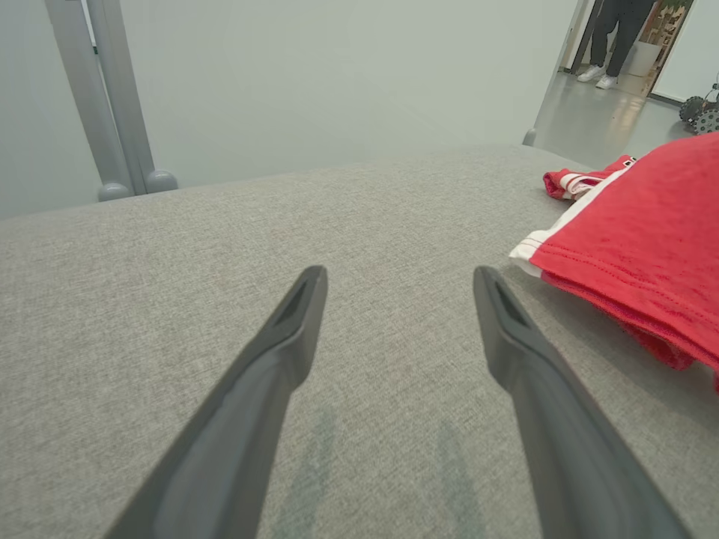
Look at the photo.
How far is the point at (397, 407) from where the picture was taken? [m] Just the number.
0.153
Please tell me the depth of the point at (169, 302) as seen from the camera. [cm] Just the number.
18.9
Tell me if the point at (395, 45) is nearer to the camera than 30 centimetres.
No.
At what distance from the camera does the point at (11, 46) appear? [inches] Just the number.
16.0
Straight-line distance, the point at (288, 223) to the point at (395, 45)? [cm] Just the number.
56.7
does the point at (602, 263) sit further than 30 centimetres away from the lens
No.
